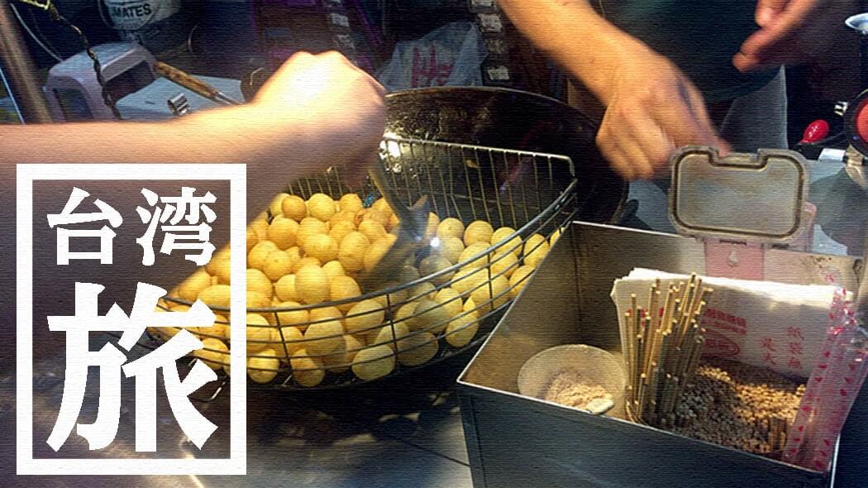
How long is the plastic bowl of powder, measured along its longest visible side in m? Round it. Answer in JSON.
Answer: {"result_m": 0.10}
Checking: how far is the metal spatula at (380, 181) from my camera right now in m? Round it. Answer in JSON.
Answer: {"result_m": 0.92}
Need to know the nearer one: the hanging plastic bag at (437, 59) or the plastic bowl of powder. Answer in JSON.
Answer: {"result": "plastic bowl of powder"}
Give me the direct distance from the large metal wok at (513, 134) to the wire mesh strainer at (422, 299). (Unit: m) Round it. Answer in JSON.
Answer: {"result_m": 0.29}
